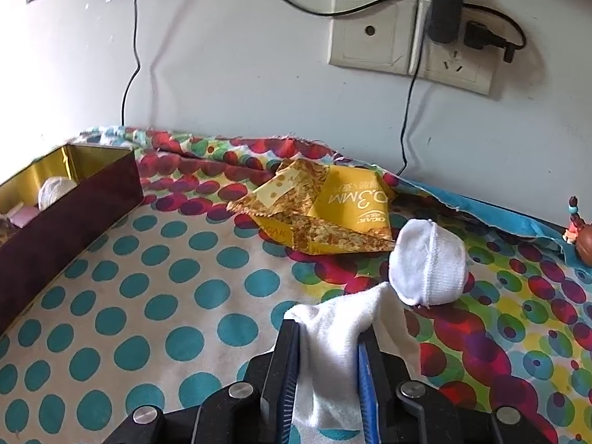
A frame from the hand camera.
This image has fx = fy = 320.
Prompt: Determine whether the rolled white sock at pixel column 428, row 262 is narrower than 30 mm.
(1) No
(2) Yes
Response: 1

